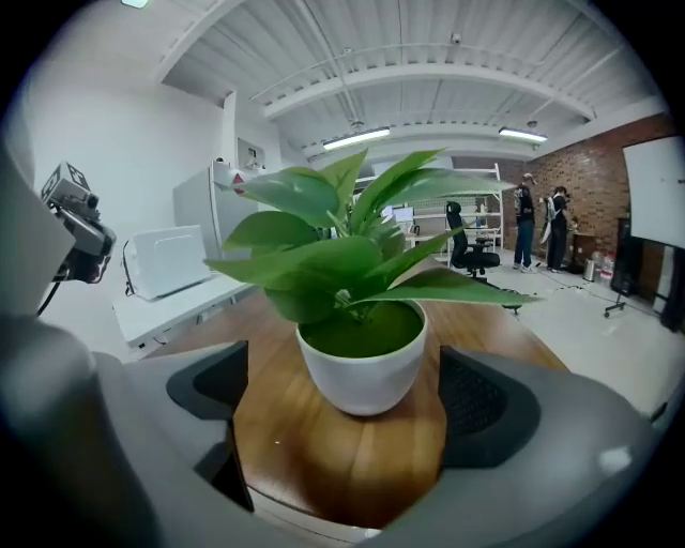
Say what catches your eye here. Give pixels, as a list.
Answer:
- small white pot [364, 369]

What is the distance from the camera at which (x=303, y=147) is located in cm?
306.8

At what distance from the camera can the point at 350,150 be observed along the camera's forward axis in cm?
320.9

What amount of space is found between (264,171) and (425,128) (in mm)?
3124

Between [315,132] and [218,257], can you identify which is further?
[315,132]

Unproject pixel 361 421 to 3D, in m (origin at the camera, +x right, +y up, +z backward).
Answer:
(0.016, -0.119, -0.100)

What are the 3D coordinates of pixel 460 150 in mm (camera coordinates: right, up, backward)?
(2607, 2623, -2556)

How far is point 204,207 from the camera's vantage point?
87.9cm

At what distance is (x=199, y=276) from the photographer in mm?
570

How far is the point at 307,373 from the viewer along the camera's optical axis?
6.17 inches

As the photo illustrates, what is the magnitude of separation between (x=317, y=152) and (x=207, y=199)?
317.6cm

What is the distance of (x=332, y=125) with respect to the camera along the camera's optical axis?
2.423 m

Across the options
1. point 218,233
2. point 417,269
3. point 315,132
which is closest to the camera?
point 417,269

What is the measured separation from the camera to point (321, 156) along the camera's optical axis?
342.4 centimetres

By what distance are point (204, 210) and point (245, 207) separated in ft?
1.115

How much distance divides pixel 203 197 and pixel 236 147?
1017 millimetres

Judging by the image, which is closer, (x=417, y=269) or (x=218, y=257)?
(x=417, y=269)

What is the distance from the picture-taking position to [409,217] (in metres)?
2.251
